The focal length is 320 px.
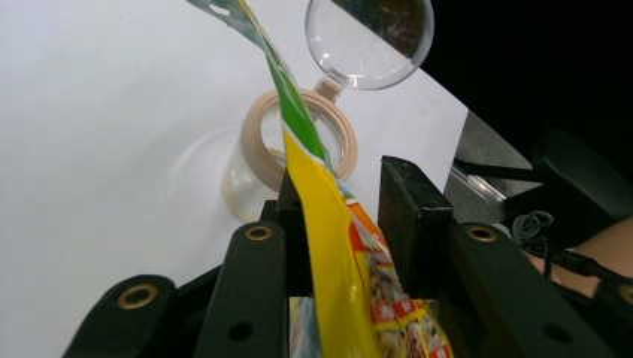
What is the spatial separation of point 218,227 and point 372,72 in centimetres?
16.7

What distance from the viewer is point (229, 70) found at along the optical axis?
0.327m

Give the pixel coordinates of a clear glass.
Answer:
[369, 41]

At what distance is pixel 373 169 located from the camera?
1.151ft

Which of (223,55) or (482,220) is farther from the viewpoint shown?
(482,220)

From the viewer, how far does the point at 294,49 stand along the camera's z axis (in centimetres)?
37.6

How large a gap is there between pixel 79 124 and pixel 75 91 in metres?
0.031

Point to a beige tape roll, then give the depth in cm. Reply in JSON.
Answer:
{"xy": [257, 140], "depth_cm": 19.9}

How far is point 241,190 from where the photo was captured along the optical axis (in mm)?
280

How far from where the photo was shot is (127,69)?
0.284 m

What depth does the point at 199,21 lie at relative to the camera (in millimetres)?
337

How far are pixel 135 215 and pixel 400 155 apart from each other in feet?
0.905

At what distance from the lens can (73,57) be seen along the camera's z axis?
0.269 metres

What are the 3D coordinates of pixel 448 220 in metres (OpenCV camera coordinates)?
(0.031, 0.010, 0.075)

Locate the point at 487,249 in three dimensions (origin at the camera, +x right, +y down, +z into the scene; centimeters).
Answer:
(3.6, 1.5, 6.7)

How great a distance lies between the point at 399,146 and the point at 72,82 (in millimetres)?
322

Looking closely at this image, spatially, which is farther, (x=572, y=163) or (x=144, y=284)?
(x=572, y=163)

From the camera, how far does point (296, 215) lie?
84 mm

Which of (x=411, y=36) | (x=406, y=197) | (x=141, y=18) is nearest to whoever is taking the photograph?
(x=406, y=197)
